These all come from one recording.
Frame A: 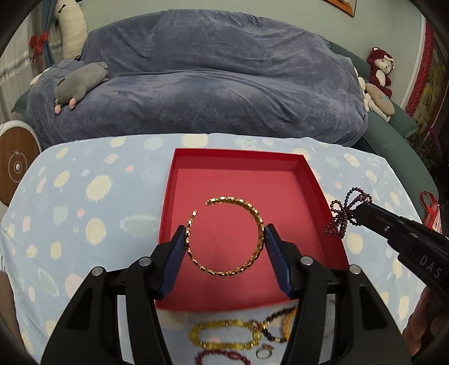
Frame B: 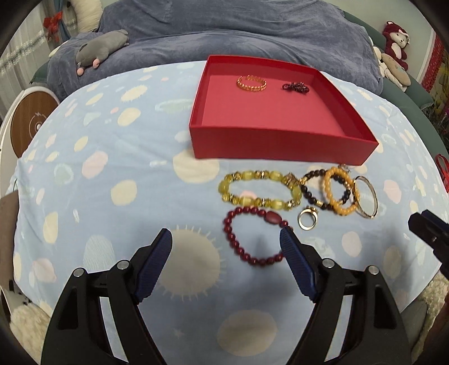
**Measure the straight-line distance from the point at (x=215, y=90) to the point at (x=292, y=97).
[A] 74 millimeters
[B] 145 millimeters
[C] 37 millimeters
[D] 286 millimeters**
B

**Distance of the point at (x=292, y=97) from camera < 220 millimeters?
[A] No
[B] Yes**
A

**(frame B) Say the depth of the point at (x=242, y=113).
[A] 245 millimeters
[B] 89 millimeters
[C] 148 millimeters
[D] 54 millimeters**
A

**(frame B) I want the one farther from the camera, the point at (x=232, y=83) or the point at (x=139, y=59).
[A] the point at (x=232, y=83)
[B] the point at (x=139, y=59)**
B

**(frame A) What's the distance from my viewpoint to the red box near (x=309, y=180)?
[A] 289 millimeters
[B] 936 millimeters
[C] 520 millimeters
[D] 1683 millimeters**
A

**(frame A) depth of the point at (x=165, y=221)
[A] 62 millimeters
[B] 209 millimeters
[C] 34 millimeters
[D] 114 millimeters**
B

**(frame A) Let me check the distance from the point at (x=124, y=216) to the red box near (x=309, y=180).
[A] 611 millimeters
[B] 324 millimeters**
B

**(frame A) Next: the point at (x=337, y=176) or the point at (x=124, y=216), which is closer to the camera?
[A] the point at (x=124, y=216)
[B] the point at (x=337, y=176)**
A

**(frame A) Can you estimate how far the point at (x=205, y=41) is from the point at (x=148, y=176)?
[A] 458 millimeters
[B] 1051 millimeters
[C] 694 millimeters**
B

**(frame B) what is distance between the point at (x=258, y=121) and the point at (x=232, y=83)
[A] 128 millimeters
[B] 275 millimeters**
A

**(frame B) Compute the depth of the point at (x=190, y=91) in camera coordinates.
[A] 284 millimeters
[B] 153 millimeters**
A

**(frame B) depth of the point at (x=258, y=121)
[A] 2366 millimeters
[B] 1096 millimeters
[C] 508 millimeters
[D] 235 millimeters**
D

